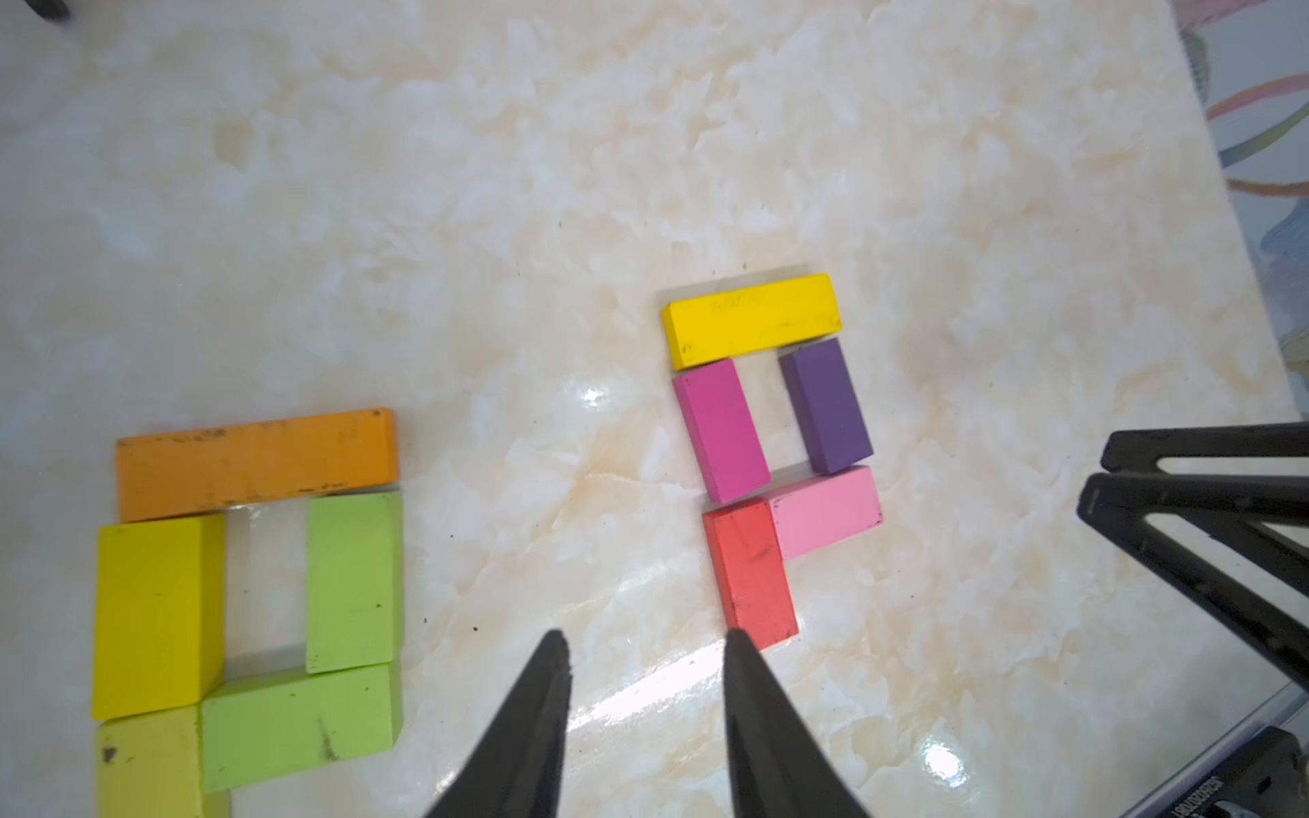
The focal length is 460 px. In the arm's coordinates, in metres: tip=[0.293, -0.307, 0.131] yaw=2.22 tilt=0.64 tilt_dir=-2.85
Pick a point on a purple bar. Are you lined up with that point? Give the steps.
Purple bar: pixel (815, 373)
Going straight down, the gripper lands at: (581, 551)
Gap right in the picture ≈ 0.115 m
Gap up in the picture ≈ 0.080 m
Picture right, in the arm's axes = (cos(yaw), sin(yaw)) = (cos(2.22), sin(2.22)) = (-0.605, 0.797)
Picture up, in the arm's axes = (-sin(yaw), cos(yaw)) = (-0.797, -0.605)
Move = gap right * picture right + gap up * picture up = 0.115 * (-0.605, 0.797) + 0.080 * (-0.797, -0.605) = (-0.133, 0.043) m
Target = tip + move = (0.293, -0.307) + (-0.133, 0.043) = (0.160, -0.264) m
Length of the move = sqrt((-0.133)^2 + 0.043^2) = 0.140 m
Lined up (within 0.02 m)? 0.140 >= 0.02, so no
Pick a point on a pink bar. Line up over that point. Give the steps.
Pink bar: pixel (729, 452)
Going straight down, the gripper lands at: (581, 551)
Gap right in the picture ≈ 0.067 m
Gap up in the picture ≈ 0.042 m
Picture right, in the arm's axes = (cos(yaw), sin(yaw)) = (cos(2.22), sin(2.22)) = (-0.605, 0.797)
Picture up, in the arm's axes = (-sin(yaw), cos(yaw)) = (-0.797, -0.605)
Move = gap right * picture right + gap up * picture up = 0.067 * (-0.605, 0.797) + 0.042 * (-0.797, -0.605) = (-0.074, 0.028) m
Target = tip + move = (0.293, -0.307) + (-0.074, 0.028) = (0.219, -0.279) m
Length of the move = sqrt((-0.074)^2 + 0.028^2) = 0.079 m
Lined up already (within 0.02 m)? 0.079 >= 0.02, so no
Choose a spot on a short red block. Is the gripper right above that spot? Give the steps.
Short red block: pixel (752, 586)
Going straight down, the gripper lands at: (581, 551)
Gap right in the picture ≈ 0.077 m
Gap up in the picture ≈ -0.016 m
Picture right, in the arm's axes = (cos(yaw), sin(yaw)) = (cos(2.22), sin(2.22)) = (-0.605, 0.797)
Picture up, in the arm's axes = (-sin(yaw), cos(yaw)) = (-0.797, -0.605)
Move = gap right * picture right + gap up * picture up = 0.077 * (-0.605, 0.797) + (-0.016) * (-0.797, -0.605) = (-0.034, 0.071) m
Target = tip + move = (0.293, -0.307) + (-0.034, 0.071) = (0.259, -0.236) m
Length of the move = sqrt((-0.034)^2 + 0.071^2) = 0.079 m
Lined up (within 0.02 m)? 0.079 >= 0.02, so no
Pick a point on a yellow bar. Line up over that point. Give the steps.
Yellow bar: pixel (752, 319)
Going straight down, the gripper lands at: (581, 551)
Gap right in the picture ≈ 0.079 m
Gap up in the picture ≈ 0.103 m
Picture right, in the arm's axes = (cos(yaw), sin(yaw)) = (cos(2.22), sin(2.22)) = (-0.605, 0.797)
Picture up, in the arm's axes = (-sin(yaw), cos(yaw)) = (-0.797, -0.605)
Move = gap right * picture right + gap up * picture up = 0.079 * (-0.605, 0.797) + 0.103 * (-0.797, -0.605) = (-0.130, 0.001) m
Target = tip + move = (0.293, -0.307) + (-0.130, 0.001) = (0.163, -0.306) m
Length of the move = sqrt((-0.130)^2 + 0.001^2) = 0.130 m
Lined up already (within 0.02 m)? 0.130 >= 0.02, so no
